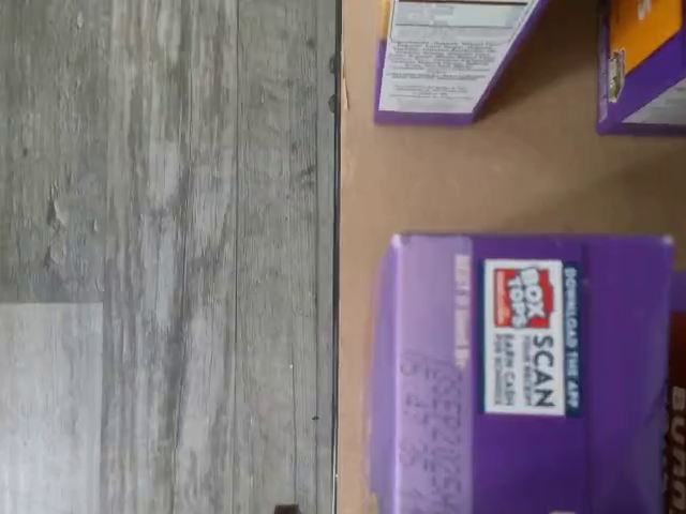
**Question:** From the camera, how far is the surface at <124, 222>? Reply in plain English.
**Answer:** The surface at <124, 222> appears at a camera distance of 37.7 cm.

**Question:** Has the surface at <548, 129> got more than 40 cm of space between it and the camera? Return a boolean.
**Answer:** false

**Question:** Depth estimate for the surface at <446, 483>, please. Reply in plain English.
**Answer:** The distance from the camera to the surface at <446, 483> comes out to 10.3 cm.

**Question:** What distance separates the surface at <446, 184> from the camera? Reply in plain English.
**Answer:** The z-distance from the camera to the surface at <446, 184> is 30.9 cm.

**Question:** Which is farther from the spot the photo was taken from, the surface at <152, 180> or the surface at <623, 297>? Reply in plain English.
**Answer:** From the camera's viewpoint, the farther of the surface at <152, 180> and the surface at <623, 297> is the surface at <152, 180>.

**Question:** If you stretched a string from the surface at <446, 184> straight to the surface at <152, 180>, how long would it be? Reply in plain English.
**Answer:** The segment joining the surface at <446, 184> and the surface at <152, 180> has a length of 17.6 cm.

